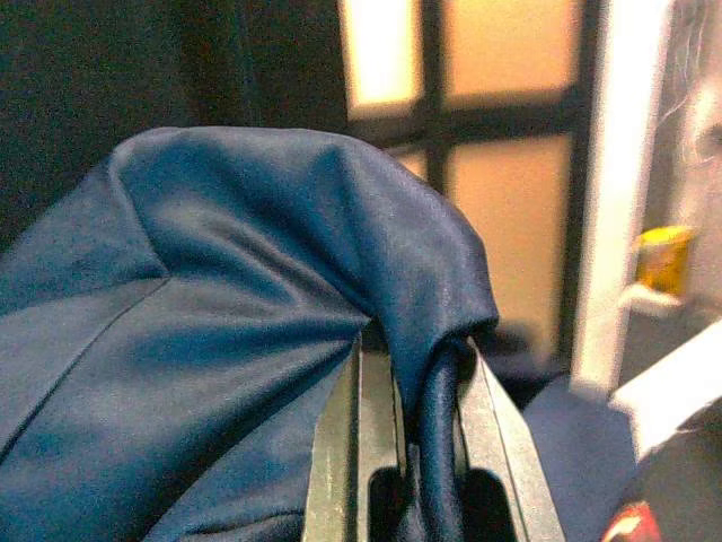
I wonder if the point at <546, 28> is further away from the camera than the navy jacket at <227, 282>. Write 1 for yes and 0 for no.
Answer:
1
Camera distance of the point at <105, 230> in inches? Tell me briefly.
Answer:
I'd estimate 5.6 in.
Where along the depth axis is the point at <190, 294>, counting from the camera in inches? Tell me briefly.
Answer:
It's about 5.1 in away.
The point at <377, 455> and the point at <573, 154>: which is further from the camera? Tell me briefly.
Answer:
I think the point at <573, 154>.
Which one's further back, the point at <115, 193> or the point at <482, 461>? Tell me briefly.
Answer:
I'd go with the point at <115, 193>.
Can you measure the point at <105, 230> to the navy jacket at <227, 282> in inches? Tell me briefly.
Answer:
Straight line: 1.9 in.
